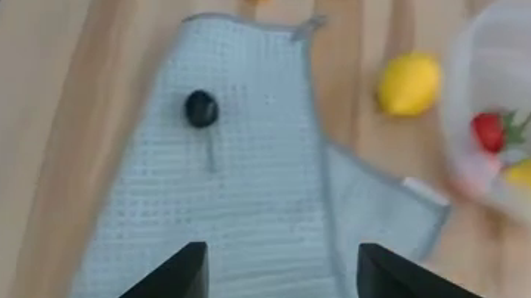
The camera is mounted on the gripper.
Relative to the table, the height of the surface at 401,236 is 0.0 cm.
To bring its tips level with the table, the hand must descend 19.0 cm.
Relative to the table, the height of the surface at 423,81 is 3.7 cm.
